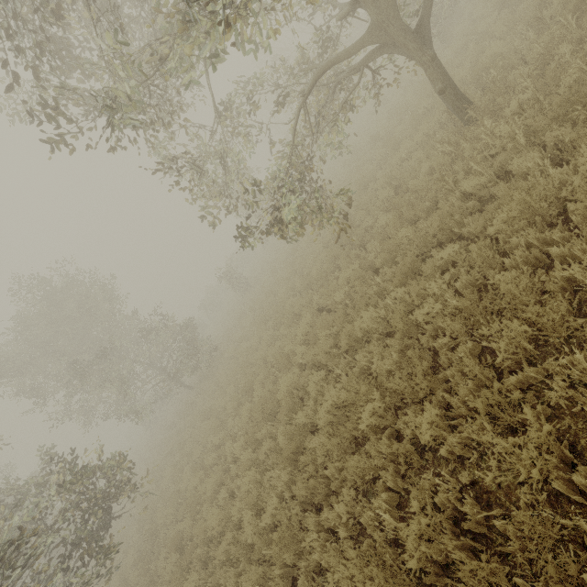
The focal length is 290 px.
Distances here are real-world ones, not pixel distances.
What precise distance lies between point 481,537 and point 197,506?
886cm

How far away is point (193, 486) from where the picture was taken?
10578 mm

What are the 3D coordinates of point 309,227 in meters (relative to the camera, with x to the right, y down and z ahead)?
(0.89, -3.67, 16.22)

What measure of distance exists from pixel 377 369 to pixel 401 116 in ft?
38.3

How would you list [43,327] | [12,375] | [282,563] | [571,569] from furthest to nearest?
[43,327] → [12,375] → [282,563] → [571,569]

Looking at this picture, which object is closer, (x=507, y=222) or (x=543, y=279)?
(x=543, y=279)

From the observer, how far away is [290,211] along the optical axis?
705 centimetres

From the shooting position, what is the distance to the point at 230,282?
76.2 feet

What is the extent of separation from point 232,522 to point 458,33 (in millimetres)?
16943

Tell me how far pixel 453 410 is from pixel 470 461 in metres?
0.60

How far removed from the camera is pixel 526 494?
9.61 ft

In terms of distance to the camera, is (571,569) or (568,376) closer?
(571,569)

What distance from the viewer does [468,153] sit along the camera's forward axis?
6.41 m

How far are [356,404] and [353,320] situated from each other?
229cm

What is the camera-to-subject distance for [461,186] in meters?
6.32

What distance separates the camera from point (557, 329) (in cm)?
333

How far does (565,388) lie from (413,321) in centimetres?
257

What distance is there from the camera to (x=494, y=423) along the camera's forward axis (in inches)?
142

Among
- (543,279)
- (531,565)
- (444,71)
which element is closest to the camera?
(531,565)

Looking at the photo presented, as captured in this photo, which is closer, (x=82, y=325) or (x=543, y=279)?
(x=543, y=279)

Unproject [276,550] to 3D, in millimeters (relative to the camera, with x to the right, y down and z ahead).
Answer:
(-288, 4373, 4988)

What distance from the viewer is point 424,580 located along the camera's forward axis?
3107 mm

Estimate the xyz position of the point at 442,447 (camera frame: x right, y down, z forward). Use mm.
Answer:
(2037, 2100, 4012)
